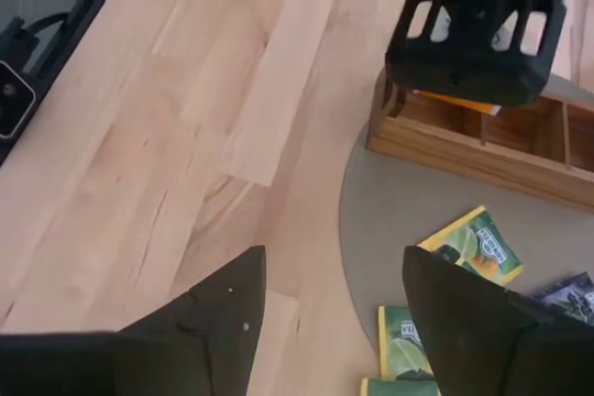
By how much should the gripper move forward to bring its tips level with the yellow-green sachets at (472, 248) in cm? 17.1 cm
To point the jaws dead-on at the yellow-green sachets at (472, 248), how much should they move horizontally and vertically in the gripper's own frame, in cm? 13.0 cm to the right, 8.7 cm down
